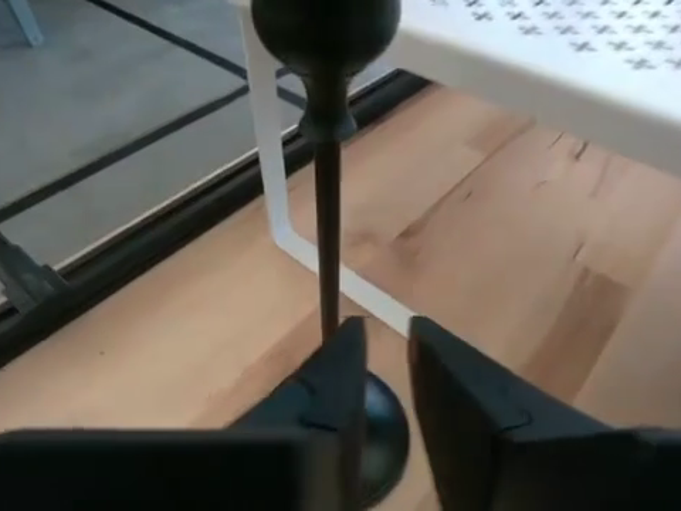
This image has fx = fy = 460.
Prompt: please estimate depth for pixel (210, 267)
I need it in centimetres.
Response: 29.4 cm.

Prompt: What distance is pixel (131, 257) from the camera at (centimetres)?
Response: 28.1 cm.

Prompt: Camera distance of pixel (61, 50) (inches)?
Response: 89.8 in.

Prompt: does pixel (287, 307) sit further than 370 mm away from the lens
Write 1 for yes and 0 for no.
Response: 0

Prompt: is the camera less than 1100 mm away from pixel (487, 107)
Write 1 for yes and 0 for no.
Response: 1

